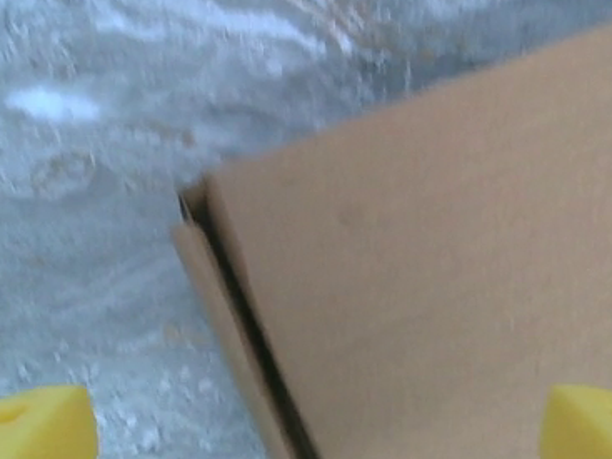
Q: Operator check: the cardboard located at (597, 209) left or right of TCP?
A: Right, that's it.
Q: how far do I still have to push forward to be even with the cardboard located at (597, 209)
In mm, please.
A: 91 mm.
